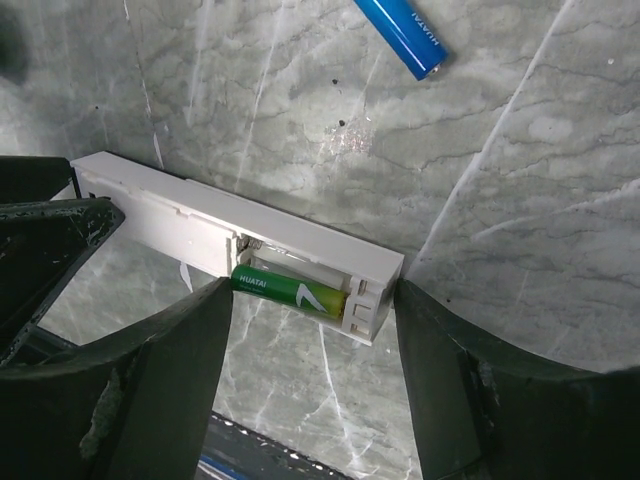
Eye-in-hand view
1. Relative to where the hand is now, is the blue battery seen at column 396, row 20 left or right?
Right.
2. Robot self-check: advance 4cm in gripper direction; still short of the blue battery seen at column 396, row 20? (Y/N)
N.
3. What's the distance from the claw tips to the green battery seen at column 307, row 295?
~1cm.
